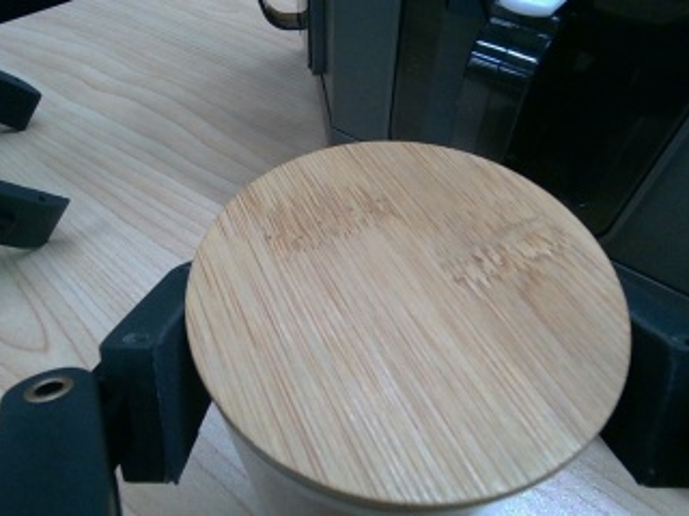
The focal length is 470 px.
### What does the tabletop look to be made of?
Light wood or wood-look laminate

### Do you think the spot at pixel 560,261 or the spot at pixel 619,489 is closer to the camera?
The spot at pixel 560,261

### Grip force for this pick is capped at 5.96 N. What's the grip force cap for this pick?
The grip force cap is 5.96 N.

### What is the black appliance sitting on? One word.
Table

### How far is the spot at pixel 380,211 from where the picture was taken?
~3 inches

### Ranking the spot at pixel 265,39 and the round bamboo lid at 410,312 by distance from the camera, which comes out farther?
The spot at pixel 265,39

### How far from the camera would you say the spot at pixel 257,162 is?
~8 inches

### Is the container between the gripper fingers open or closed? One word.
Closed

